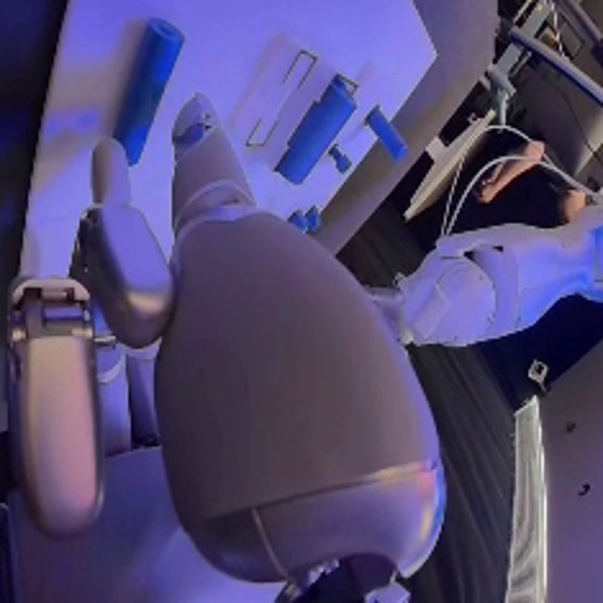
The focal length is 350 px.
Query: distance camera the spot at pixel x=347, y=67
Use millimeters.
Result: 231 mm.
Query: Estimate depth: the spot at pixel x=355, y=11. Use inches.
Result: 7.4 in.
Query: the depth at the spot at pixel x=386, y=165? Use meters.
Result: 0.567 m.
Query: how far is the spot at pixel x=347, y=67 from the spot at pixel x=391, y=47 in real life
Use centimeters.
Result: 6.2 cm.
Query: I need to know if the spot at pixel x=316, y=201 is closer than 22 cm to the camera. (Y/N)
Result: N.
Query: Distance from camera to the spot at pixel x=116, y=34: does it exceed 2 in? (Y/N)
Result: Y.
